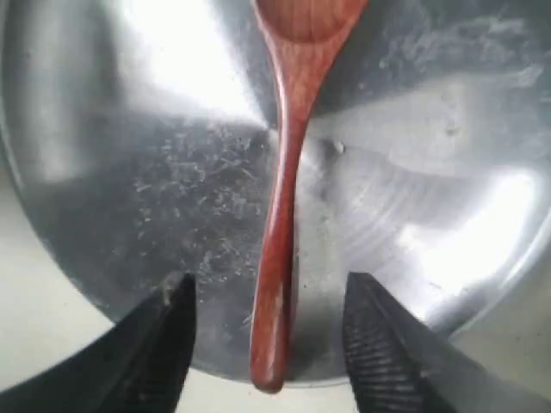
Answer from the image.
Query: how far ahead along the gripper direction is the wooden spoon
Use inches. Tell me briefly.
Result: About 1 inch along the axis.
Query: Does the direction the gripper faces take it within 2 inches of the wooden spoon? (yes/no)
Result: no
